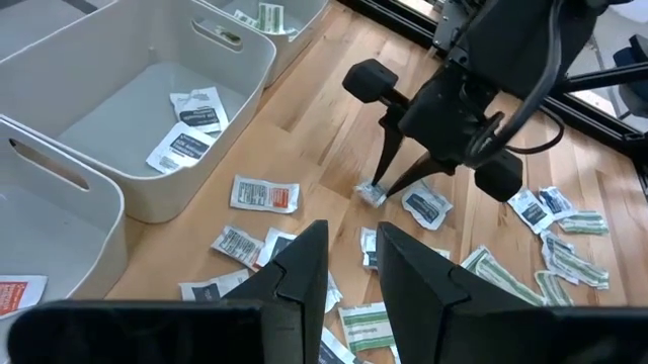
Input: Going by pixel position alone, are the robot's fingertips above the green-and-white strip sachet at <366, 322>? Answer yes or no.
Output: Yes.
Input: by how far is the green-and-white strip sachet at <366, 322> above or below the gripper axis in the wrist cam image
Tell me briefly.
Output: Looks like 148 mm down.
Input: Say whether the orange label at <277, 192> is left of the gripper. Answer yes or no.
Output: Yes.
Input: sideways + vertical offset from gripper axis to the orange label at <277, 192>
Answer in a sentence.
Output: You'd move 58 mm left and 61 mm down.
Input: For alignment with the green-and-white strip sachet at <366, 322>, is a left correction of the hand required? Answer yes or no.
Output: No.
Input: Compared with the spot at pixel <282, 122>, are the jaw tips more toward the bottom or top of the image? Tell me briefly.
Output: The jaw tips are closer to the bottom edge than the spot at pixel <282, 122>.
